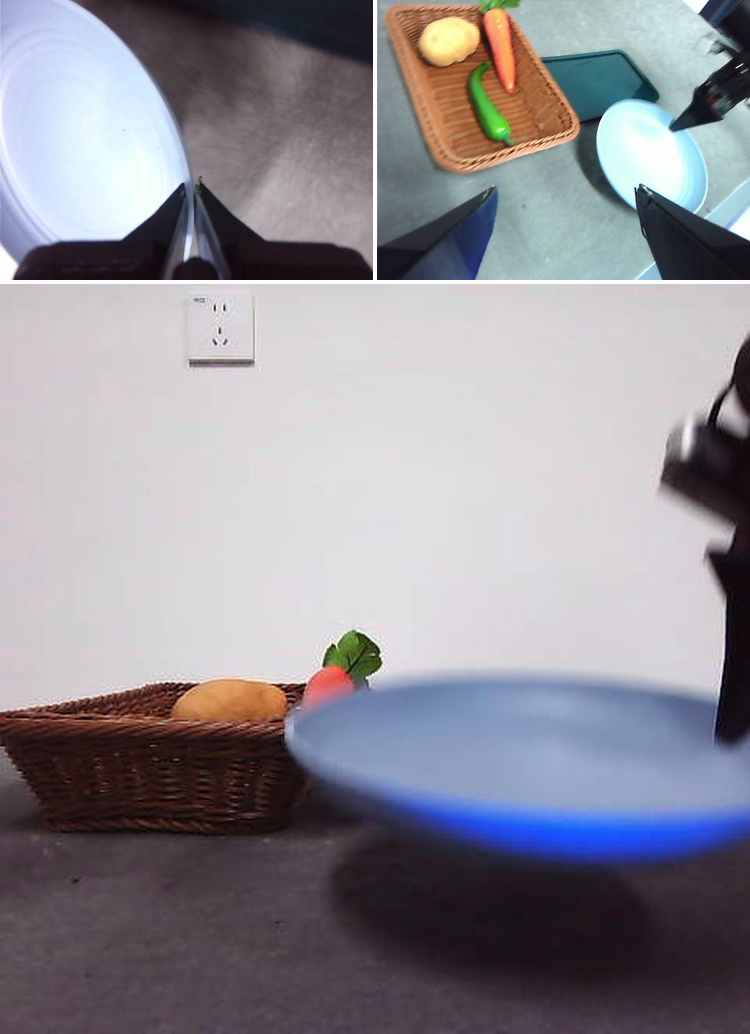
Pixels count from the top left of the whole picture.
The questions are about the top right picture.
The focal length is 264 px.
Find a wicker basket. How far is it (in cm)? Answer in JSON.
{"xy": [551, 94], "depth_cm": 40.5}
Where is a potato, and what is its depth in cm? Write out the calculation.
Position in the image: (448, 40)
Opposite edges: (419, 50), (479, 31)
Apparent span = √((479 - 419)² + (50 - 31)²) = 63 px
Actual span ≈ 9.6 cm
Distance = focal length × actual span / apparent span = 264 × 9.6 / 63 = 40.2 cm
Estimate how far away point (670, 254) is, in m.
0.098
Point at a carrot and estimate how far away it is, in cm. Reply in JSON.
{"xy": [500, 48], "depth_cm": 43.0}
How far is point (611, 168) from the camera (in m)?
0.416
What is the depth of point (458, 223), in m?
0.091
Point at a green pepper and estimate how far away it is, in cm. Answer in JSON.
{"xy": [486, 109], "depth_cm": 36.5}
